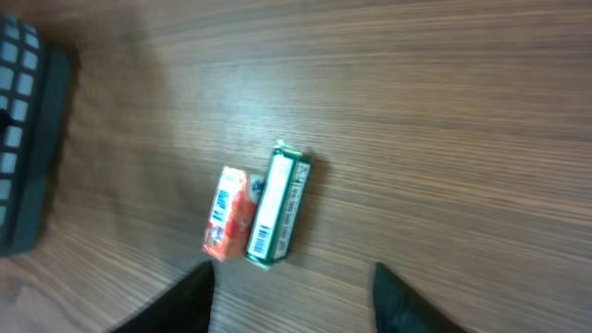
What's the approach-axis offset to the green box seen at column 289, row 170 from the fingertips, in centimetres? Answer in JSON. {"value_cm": 14.3}
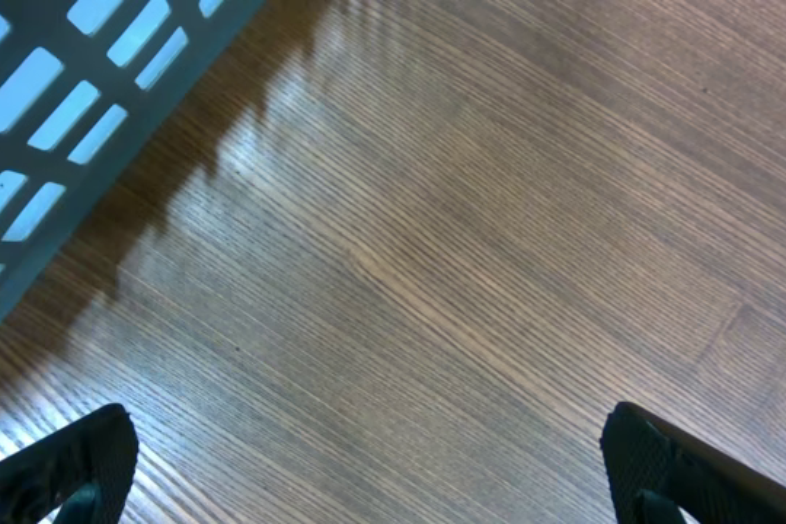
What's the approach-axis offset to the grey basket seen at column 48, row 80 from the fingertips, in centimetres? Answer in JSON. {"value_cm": 7.5}
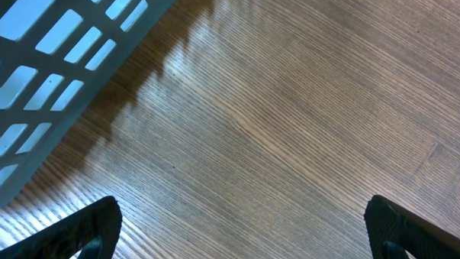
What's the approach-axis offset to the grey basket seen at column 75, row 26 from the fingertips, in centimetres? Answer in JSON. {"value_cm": 7.7}
